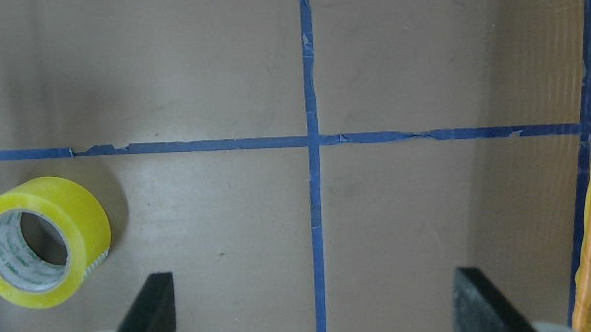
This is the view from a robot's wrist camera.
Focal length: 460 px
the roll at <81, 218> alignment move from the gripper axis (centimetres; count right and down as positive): (-19, 6)
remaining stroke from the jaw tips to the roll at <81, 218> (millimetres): 245
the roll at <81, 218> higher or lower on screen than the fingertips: higher
